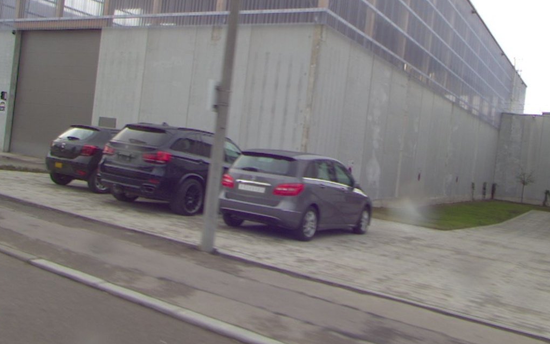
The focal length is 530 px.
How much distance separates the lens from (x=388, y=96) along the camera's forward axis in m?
23.8

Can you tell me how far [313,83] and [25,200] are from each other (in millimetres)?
10813

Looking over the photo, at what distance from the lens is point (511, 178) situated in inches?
1956

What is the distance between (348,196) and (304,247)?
7.80 feet

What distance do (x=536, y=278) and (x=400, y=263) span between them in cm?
235

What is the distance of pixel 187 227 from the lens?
9238 mm

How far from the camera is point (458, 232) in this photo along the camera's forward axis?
15764mm

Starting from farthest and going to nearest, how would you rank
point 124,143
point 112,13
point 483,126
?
point 483,126, point 112,13, point 124,143

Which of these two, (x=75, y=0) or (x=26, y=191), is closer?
(x=26, y=191)

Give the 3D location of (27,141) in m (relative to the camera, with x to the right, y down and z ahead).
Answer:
(-12.22, -1.47, 26.63)

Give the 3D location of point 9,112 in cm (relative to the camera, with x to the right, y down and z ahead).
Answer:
(-1333, -290, 2709)

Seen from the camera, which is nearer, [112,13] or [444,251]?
[444,251]

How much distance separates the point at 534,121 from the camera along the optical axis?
4872 centimetres

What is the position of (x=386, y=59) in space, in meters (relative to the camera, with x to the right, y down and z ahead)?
(4.82, -4.68, 22.70)

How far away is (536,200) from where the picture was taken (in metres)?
48.6

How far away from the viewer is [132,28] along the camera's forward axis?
888 inches

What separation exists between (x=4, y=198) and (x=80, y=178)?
2.50 metres

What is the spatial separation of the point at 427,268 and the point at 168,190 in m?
4.90

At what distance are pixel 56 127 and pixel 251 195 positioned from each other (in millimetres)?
19068

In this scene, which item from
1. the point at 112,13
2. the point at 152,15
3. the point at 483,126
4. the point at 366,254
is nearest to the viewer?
the point at 366,254

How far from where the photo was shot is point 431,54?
28.4m

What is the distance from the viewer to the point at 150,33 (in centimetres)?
2206

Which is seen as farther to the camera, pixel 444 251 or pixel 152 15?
pixel 152 15
